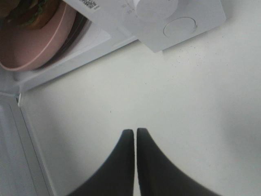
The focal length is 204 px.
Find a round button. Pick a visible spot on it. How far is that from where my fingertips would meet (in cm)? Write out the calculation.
Where the fingertips would meet: at (131, 143), depth: about 12.0 cm
Round button: at (179, 27), depth: about 21.9 cm
Ahead = object depth - fingertip depth = 21.9 - 12.0 = 9.9 cm
Right of the fingertips: about 5.2 cm
Down from the fingertips: about -9.9 cm
Total distance = sqrt(ahead^2 + right^2 + down^2) = sqrt(9.9^2 + 5.2^2 + (-9.9)^2) = 14.9 cm
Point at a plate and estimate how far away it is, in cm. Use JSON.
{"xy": [36, 44], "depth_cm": 32.8}
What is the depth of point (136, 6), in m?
0.17
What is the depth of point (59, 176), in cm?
31.1
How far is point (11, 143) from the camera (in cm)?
33.1
